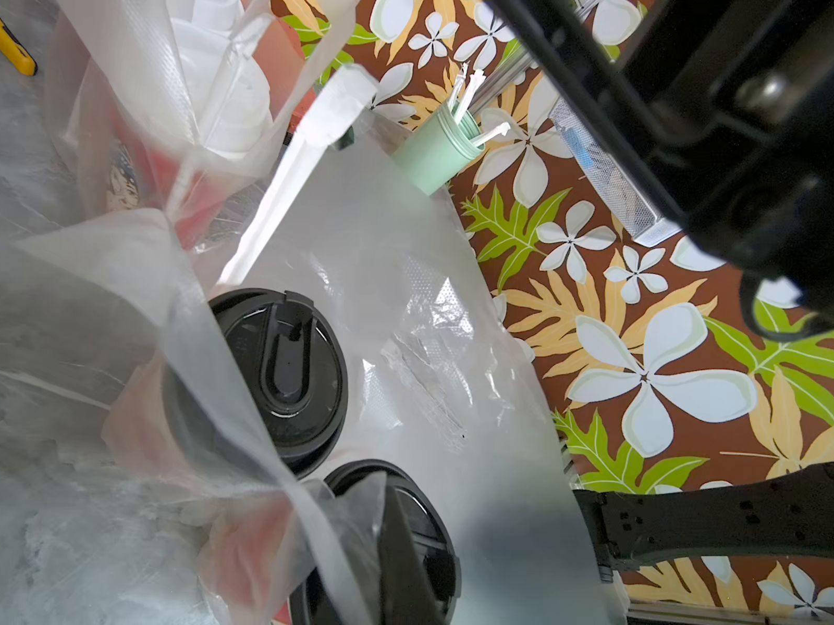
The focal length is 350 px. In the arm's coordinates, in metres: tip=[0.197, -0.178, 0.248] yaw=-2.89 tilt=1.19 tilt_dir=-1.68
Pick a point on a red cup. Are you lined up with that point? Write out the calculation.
Red cup: pixel (131, 177)
Where the gripper would land, going straight down: (148, 539)
Offset right in the image: about -0.092 m
Offset up in the image: about 0.169 m
Image right, in the arm's axes = (cos(yaw), sin(yaw)) = (cos(-2.89), sin(-2.89)) = (-0.969, -0.249)
Image up, in the arm's axes = (-sin(yaw), cos(yaw)) = (0.249, -0.969)
Move = offset right * image right + offset up * image up = -0.092 * (-0.969, -0.249) + 0.169 * (0.249, -0.969) = (0.131, -0.141) m
Target = tip + move = (0.197, -0.178) + (0.131, -0.141) = (0.328, -0.319) m
Length of the move = sqrt(0.131^2 + (-0.141)^2) = 0.192 m
Lined up (within 0.02 m)? 0.192 >= 0.02, so no
